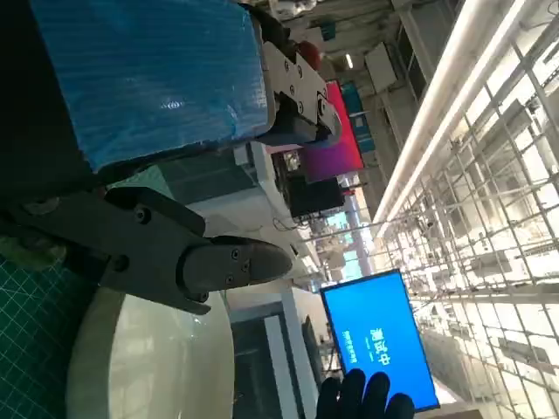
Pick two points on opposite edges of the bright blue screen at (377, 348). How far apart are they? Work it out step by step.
Physical span: about 33.5 cm
Opposite edges: (340, 359), (418, 337)
Span in the image = sqrt((418 - 340)^2 + (359 - 337)^2) = 81 px
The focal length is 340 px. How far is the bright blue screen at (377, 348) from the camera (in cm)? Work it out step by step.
Depth = focal length * physical span / span in the image = 340 * 33.5 / 81 = 140.6 cm
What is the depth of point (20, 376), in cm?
21.2
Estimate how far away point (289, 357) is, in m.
1.391
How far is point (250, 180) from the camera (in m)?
1.986
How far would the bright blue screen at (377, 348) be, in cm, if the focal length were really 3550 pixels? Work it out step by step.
Depth = focal length * physical span / span in the image = 3550 * 33.5 / 81 = 1468.2 cm
